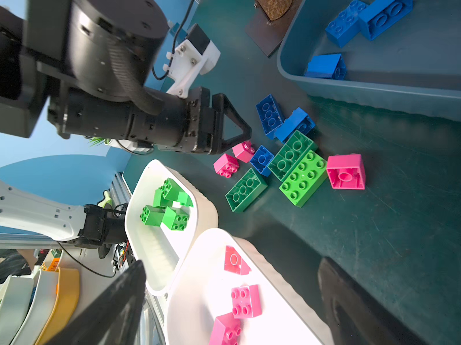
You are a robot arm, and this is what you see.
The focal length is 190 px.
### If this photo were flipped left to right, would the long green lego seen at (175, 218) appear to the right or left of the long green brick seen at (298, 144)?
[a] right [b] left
[a]

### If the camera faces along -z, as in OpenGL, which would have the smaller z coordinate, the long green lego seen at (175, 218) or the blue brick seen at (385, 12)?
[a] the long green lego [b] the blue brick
[a]

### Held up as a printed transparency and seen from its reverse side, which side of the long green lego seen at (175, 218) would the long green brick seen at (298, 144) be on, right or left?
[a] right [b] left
[b]

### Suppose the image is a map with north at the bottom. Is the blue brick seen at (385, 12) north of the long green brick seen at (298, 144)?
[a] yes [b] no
[b]

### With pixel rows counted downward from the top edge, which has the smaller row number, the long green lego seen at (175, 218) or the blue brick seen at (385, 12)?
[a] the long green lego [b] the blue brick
[b]

